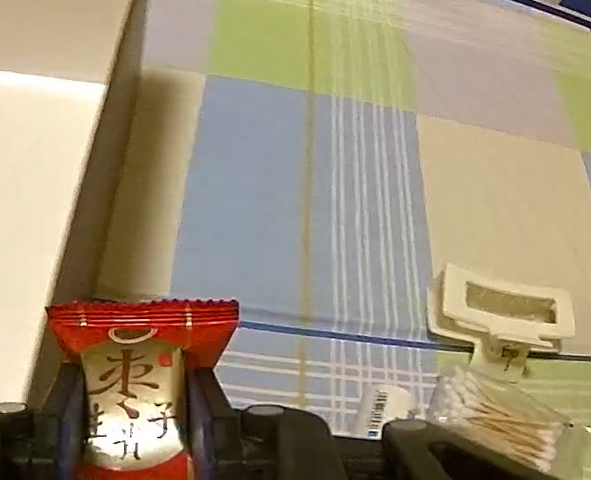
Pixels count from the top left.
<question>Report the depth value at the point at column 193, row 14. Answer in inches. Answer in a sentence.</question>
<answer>Measured from the camera, the point at column 193, row 14 is 17.7 in away.</answer>
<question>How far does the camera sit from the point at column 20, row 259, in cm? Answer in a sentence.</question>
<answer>Along the camera's viewing axis, the point at column 20, row 259 is 30.6 cm out.</answer>
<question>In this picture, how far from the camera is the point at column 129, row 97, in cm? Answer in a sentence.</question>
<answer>The point at column 129, row 97 sits 32.6 cm from the camera.</answer>
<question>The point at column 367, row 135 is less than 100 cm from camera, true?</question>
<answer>Yes.</answer>
